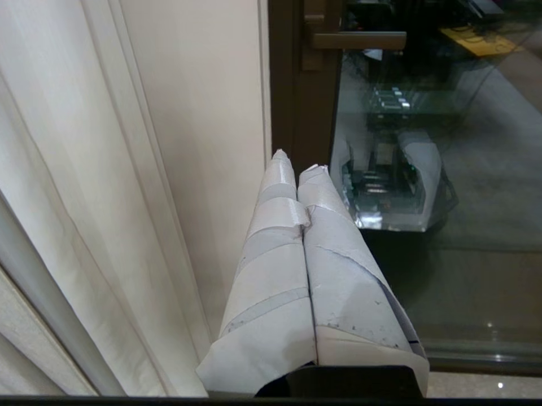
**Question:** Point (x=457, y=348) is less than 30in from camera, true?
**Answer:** No

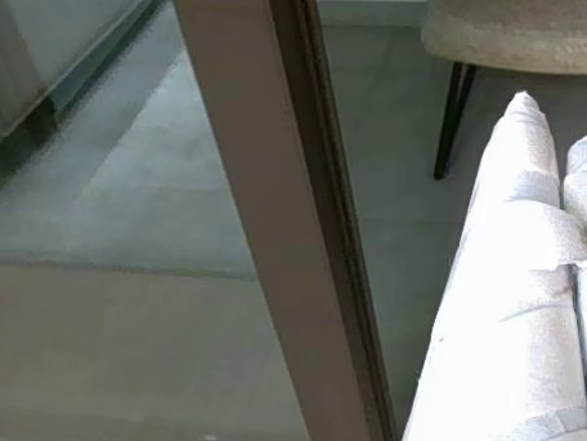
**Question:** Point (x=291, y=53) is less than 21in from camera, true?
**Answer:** No

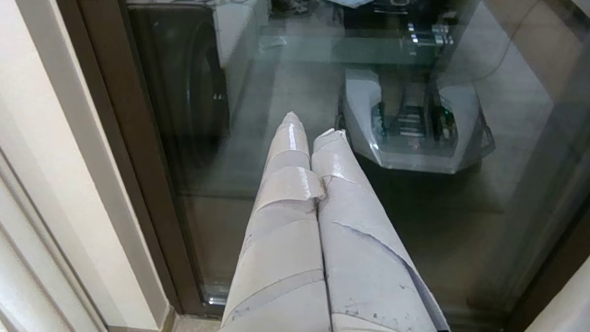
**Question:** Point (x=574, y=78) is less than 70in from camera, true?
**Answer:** Yes

